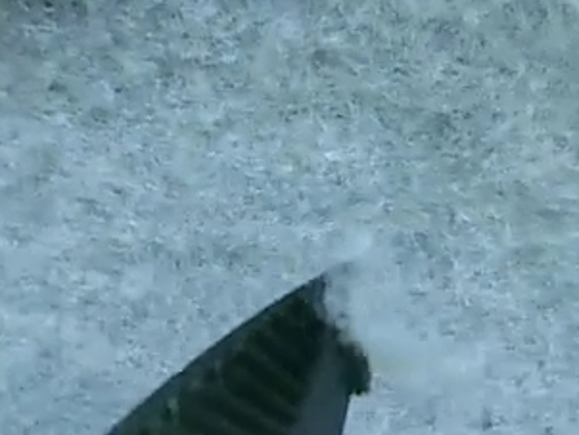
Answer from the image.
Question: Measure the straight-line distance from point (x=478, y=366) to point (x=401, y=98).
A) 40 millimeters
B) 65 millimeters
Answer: B

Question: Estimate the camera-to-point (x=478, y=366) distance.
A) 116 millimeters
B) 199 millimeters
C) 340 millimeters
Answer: B

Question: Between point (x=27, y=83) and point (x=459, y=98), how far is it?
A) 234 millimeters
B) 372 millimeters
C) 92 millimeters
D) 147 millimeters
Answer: C

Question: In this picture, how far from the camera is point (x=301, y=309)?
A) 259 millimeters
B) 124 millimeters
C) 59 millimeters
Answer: B

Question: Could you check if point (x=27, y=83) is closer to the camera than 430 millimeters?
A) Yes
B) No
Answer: A

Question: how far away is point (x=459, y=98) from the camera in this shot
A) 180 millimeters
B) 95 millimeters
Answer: A

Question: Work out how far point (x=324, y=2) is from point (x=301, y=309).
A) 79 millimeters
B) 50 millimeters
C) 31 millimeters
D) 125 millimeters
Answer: A

